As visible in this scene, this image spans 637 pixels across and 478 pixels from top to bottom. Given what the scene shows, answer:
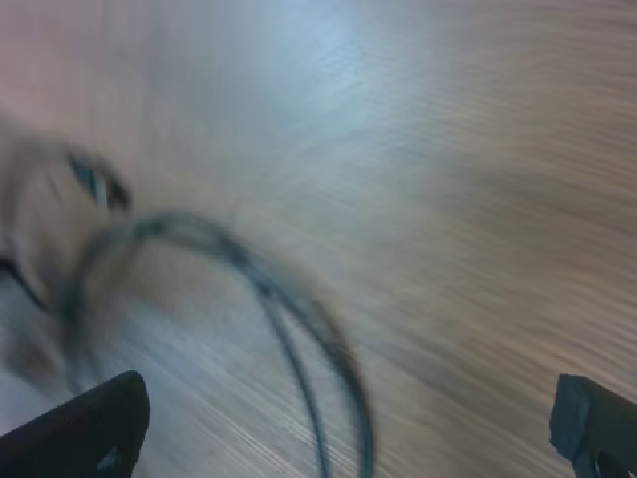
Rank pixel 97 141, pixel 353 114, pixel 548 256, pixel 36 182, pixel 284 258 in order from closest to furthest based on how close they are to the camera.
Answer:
pixel 548 256 < pixel 353 114 < pixel 284 258 < pixel 97 141 < pixel 36 182

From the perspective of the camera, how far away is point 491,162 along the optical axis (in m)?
0.124

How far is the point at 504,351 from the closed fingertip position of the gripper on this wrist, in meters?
0.059

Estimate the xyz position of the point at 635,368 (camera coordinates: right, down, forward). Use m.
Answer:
(0.087, 0.035, 0.109)

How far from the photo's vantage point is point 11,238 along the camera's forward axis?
27.7 centimetres

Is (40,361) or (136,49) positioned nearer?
(136,49)

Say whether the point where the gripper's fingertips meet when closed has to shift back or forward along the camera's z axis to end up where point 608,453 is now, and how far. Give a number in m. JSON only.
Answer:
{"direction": "back", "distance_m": 0.020}

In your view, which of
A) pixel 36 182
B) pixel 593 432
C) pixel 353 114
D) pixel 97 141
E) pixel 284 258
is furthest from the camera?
pixel 36 182

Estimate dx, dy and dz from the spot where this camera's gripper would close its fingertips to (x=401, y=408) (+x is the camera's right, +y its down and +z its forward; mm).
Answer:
(21, 25, 54)

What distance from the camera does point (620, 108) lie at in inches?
4.16

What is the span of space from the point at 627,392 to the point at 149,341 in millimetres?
198

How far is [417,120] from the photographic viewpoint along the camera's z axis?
5.33 inches

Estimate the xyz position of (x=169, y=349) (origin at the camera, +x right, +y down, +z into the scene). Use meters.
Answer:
(-0.070, 0.052, 0.210)

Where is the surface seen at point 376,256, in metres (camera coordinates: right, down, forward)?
(0.020, 0.006, 0.148)

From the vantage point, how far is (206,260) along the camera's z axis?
0.627 feet

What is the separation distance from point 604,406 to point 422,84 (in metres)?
0.101

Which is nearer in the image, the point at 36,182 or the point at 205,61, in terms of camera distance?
the point at 205,61

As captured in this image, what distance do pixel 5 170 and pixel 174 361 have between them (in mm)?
167

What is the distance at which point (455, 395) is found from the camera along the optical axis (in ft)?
0.451

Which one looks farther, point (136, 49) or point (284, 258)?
point (136, 49)

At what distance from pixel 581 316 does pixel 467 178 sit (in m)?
0.051

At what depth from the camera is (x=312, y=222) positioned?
0.526 feet

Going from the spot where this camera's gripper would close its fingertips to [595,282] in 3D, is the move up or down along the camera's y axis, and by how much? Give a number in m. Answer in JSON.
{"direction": "up", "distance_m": 0.023}

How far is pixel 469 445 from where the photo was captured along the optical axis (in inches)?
5.37

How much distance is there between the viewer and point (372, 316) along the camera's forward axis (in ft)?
0.495

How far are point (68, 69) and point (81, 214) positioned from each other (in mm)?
74

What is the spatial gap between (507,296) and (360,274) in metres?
0.050
